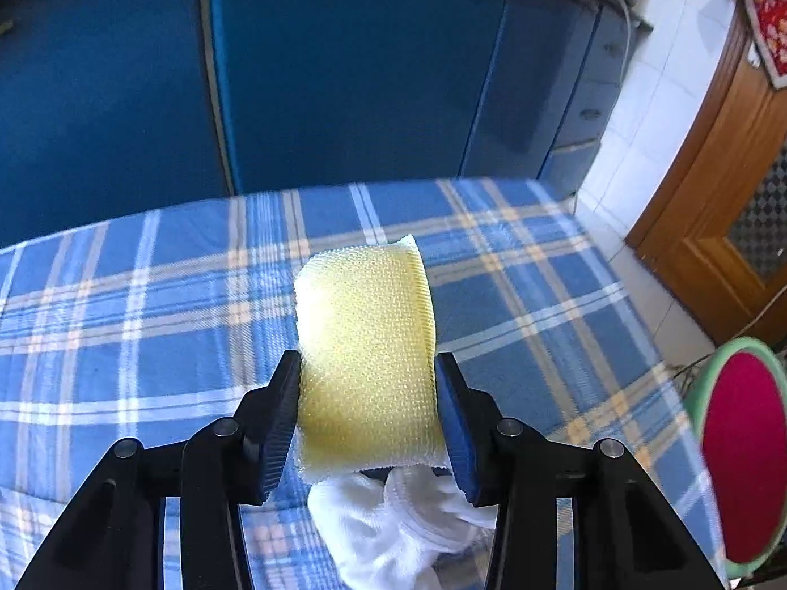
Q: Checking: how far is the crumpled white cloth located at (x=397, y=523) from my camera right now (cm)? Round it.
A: 9 centimetres
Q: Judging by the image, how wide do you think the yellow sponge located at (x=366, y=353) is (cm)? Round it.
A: 5 centimetres
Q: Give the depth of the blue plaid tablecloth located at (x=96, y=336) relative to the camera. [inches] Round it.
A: 6 inches
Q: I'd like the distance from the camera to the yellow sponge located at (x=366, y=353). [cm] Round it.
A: 11 centimetres
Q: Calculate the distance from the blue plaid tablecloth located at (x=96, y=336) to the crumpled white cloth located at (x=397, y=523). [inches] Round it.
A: 7 inches
